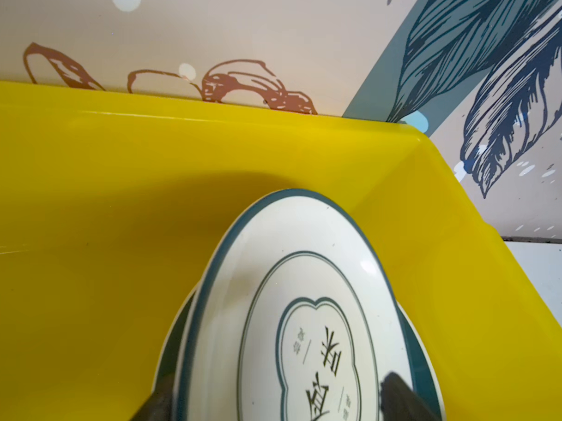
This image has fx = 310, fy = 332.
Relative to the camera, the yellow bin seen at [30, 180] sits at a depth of 13 centimeters.
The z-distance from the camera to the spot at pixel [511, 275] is 18 centimeters.
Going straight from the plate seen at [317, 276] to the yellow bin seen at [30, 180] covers 13 centimeters.
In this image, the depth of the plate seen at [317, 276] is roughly 14 centimeters.
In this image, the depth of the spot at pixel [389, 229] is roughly 25 centimeters.
